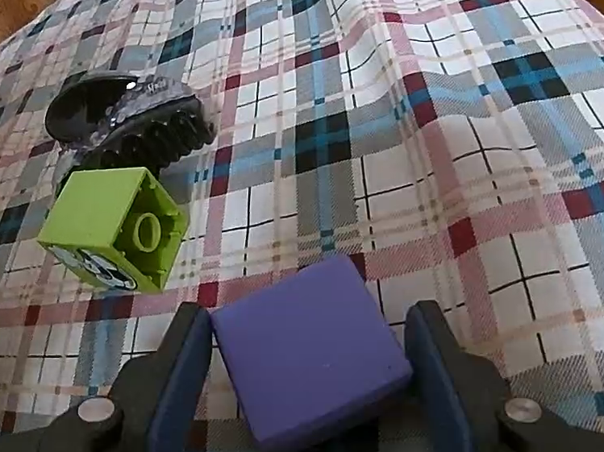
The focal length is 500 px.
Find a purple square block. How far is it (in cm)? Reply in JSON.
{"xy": [310, 349], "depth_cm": 10.7}
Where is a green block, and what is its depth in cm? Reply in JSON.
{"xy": [113, 226], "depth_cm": 14.4}
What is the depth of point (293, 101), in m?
0.199
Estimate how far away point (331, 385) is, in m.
0.100
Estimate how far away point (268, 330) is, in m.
0.111
